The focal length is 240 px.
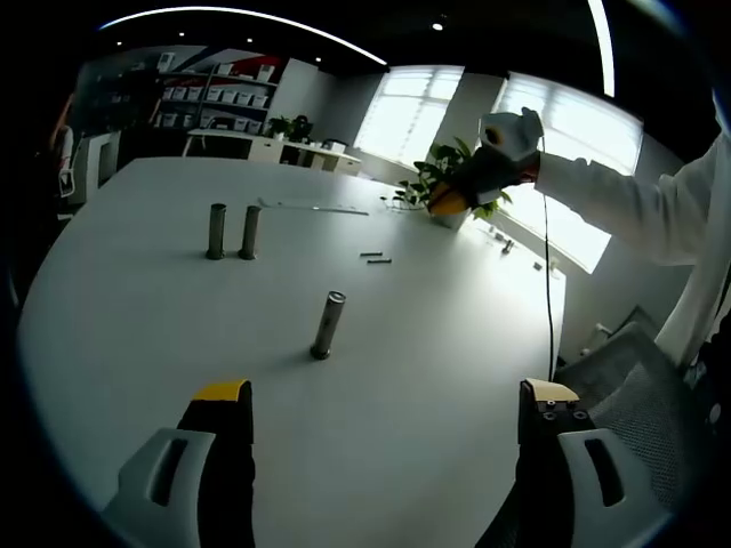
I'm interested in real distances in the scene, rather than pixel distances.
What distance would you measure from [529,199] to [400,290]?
245.9cm

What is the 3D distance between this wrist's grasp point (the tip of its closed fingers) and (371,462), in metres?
0.070

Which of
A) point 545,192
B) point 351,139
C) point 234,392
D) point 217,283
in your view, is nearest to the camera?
point 234,392

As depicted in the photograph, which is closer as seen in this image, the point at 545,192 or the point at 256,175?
the point at 545,192

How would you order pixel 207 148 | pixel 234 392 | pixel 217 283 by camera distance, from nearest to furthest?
pixel 234 392, pixel 217 283, pixel 207 148

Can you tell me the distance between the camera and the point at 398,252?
47.9 centimetres

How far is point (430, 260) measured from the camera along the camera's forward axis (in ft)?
1.662

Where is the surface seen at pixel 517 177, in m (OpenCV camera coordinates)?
(0.180, -0.133, 0.261)

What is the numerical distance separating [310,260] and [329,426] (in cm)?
23.1

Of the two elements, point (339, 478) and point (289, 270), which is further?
point (289, 270)

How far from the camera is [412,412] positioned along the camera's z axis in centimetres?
18.0

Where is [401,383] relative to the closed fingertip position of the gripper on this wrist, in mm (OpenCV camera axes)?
(16, 36, 90)

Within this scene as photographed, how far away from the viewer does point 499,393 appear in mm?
231

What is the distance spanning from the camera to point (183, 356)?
134 millimetres

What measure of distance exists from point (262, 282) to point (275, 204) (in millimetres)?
284

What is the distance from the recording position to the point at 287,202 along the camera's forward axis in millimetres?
501

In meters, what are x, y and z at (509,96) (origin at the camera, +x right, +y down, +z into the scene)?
(1.549, -2.179, 1.961)

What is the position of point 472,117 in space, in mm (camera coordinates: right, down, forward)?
(1118, -1967, 2311)

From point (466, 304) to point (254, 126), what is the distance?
5.458 m

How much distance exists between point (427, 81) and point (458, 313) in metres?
3.993

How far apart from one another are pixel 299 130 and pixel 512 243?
352.9 cm

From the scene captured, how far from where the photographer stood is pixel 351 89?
12.984ft

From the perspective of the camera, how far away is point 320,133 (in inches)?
186.55

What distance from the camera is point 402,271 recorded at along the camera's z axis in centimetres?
41.1

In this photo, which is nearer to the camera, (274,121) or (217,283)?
(217,283)

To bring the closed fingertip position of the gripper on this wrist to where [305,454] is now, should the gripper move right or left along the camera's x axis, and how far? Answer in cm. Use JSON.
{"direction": "left", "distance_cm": 5.2}

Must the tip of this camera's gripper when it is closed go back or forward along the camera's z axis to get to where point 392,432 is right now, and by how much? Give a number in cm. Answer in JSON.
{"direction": "forward", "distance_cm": 4.2}
